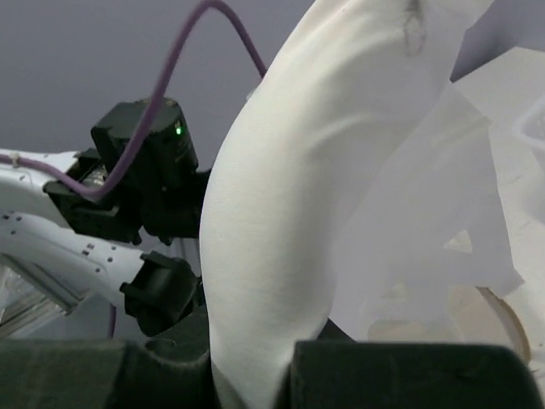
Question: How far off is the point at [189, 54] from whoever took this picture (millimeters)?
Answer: The point at [189, 54] lies at roughly 673 millimeters from the camera.

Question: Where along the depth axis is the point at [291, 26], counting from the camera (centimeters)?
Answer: From the viewpoint of this photo, the point at [291, 26] is 69.8 centimeters away.

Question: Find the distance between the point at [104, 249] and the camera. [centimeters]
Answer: The point at [104, 249] sits 49.0 centimeters from the camera.

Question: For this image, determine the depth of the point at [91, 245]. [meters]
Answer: The point at [91, 245] sits 0.492 meters from the camera.

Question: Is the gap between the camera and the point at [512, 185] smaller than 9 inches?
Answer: Nope.

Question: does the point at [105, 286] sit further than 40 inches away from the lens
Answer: Nope.

